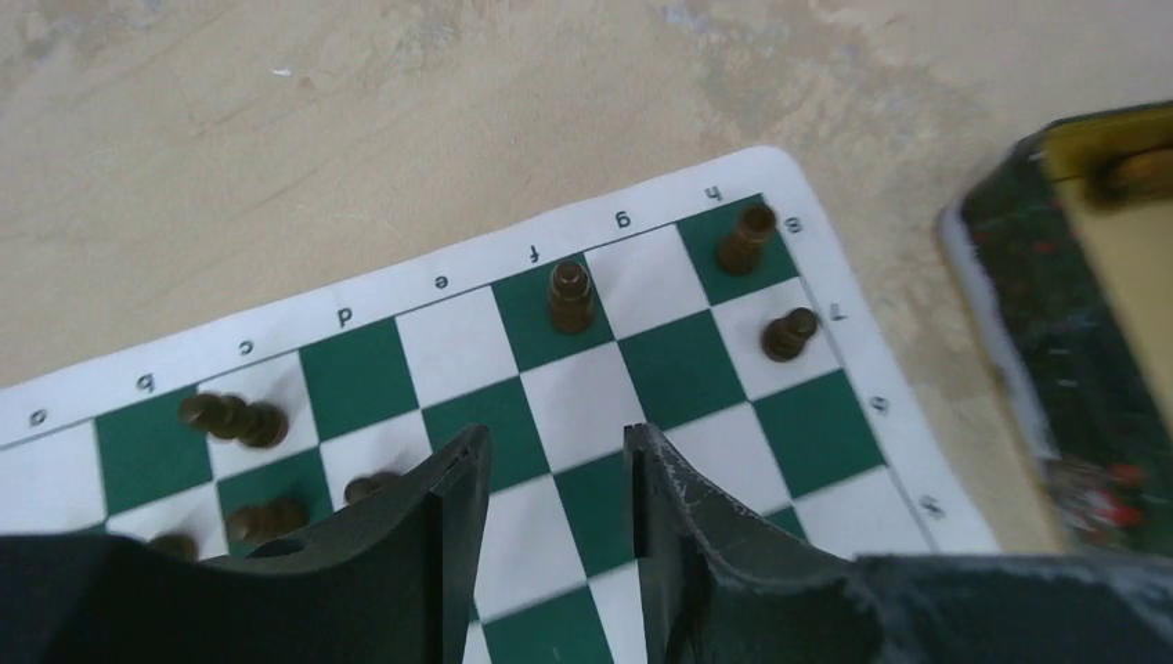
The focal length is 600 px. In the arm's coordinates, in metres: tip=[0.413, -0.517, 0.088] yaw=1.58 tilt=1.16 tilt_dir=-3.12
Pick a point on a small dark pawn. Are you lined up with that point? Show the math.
Small dark pawn: at (571, 293)
Where the gripper would land, going straight down: (574, 467)
Error right in the image ~ -0.001 m
Error up in the image ~ 0.050 m
Image right, in the arm's axes = (cos(yaw), sin(yaw)) = (cos(1.58), sin(1.58)) = (-0.009, 1.000)
Image up, in the arm's axes = (-sin(yaw), cos(yaw)) = (-1.000, -0.009)
Move = error right * image right + error up * image up = -0.001 * (-0.009, 1.000) + 0.050 * (-1.000, -0.009) = (-0.050, -0.001) m
Target = tip + move = (0.413, -0.517) + (-0.050, -0.001) = (0.363, -0.518) m
Distance to move = sqrt((-0.050)**2 + (-0.001)**2) = 0.050 m
Lined up (within 0.02 m)? 0.050 >= 0.02, so no
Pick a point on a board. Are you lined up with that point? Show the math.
Board: at (412, 352)
Where the gripper would land, going straight down: (574, 467)
Error right in the image ~ -0.060 m
Error up in the image ~ 0.041 m
Image right, in the arm's axes = (cos(yaw), sin(yaw)) = (cos(1.58), sin(1.58)) = (-0.009, 1.000)
Image up, in the arm's axes = (-sin(yaw), cos(yaw)) = (-1.000, -0.009)
Move = error right * image right + error up * image up = -0.060 * (-0.009, 1.000) + 0.041 * (-1.000, -0.009) = (-0.040, -0.060) m
Target = tip + move = (0.413, -0.517) + (-0.040, -0.060) = (0.373, -0.577) m
Distance to move = sqrt((-0.040)**2 + (-0.060)**2) = 0.072 m
Lined up (within 0.02 m)? 0.072 >= 0.02, so no
